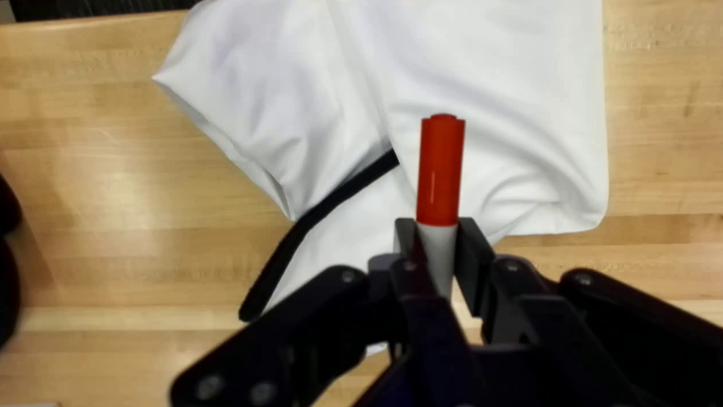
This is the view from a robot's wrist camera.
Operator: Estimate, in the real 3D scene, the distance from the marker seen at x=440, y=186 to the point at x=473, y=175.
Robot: The marker seen at x=440, y=186 and the point at x=473, y=175 are 6.9 inches apart.
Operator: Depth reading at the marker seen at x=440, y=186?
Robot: From the viewpoint of this photo, the marker seen at x=440, y=186 is 6.0 inches away.
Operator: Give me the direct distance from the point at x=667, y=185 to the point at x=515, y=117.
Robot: Between the point at x=667, y=185 and the point at x=515, y=117, the distance is 5.9 inches.
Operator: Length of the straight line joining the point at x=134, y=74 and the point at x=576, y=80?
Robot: Straight-line distance, the point at x=134, y=74 to the point at x=576, y=80: 14.0 inches.
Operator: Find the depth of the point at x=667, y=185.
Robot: The point at x=667, y=185 lies at roughly 13.5 inches from the camera.
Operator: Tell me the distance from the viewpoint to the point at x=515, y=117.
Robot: The camera sees the point at x=515, y=117 at a depth of 12.1 inches.
